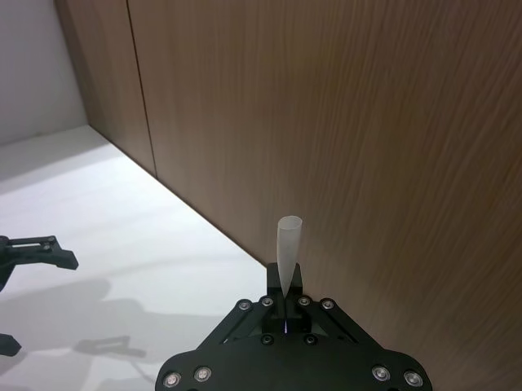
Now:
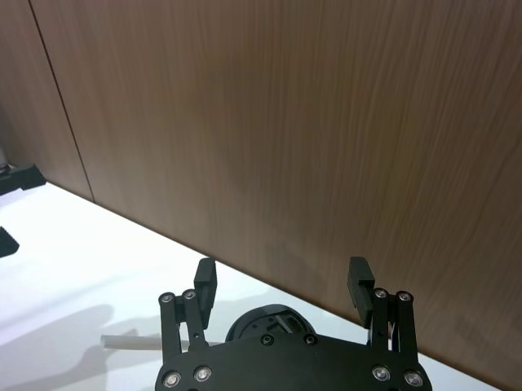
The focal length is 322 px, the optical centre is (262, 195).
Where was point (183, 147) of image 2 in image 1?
[248, 149]
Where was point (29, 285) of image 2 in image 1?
[89, 252]
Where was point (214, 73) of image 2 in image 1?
[292, 84]
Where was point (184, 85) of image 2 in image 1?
[259, 89]
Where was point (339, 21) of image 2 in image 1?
[452, 54]
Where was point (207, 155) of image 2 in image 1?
[270, 164]
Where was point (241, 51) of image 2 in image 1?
[325, 66]
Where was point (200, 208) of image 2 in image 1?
[254, 211]
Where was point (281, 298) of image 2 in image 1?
hidden
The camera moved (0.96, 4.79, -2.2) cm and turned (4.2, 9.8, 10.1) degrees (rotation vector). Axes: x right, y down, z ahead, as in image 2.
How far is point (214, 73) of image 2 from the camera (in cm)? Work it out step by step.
Match in image 1: (292, 84)
Lens distortion: small
Without the rotation = (292, 84) rotated by (-4.2, -9.8, -10.1) degrees = (219, 111)
Disparity in y = 111 − 73 = 38 px
Pixels from centre = 111 − 195 = -84 px
Depth = (focal length × move down − pixels from centre × move ahead) / disparity = (322 × 4.79 − (-84) × (-2.2)) / 38 = (1542.38 − 184.8) / 38 = 1357.58 / 38 = 35.7 cm
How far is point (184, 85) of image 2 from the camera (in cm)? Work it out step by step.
Match in image 1: (259, 89)
Lens distortion: small
Without the rotation = (259, 89) rotated by (-4.2, -9.8, -10.1) degrees = (188, 120)
Disparity in y = 120 − 85 = 35 px
Pixels from centre = 120 − 195 = -75 px
Depth = (focal length × move down − pixels from centre × move ahead) / disparity = (322 × 4.79 − (-75) × (-2.2)) / 35 = (1542.38 − 165) / 35 = 1377.38 / 35 = 39.4 cm
